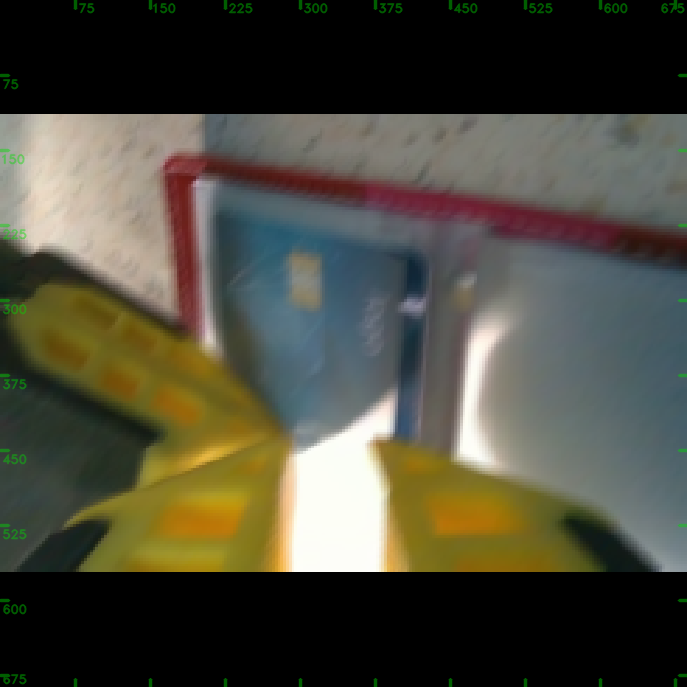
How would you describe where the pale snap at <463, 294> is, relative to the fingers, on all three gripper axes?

right: 0.022 meters, up: 0.029 meters, forward: 0.009 meters

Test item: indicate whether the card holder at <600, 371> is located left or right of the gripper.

right

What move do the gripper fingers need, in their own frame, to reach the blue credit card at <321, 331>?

left: 0.002 meters, up: 0.013 meters, forward: 0.024 meters

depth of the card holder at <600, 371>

about 0.078 meters

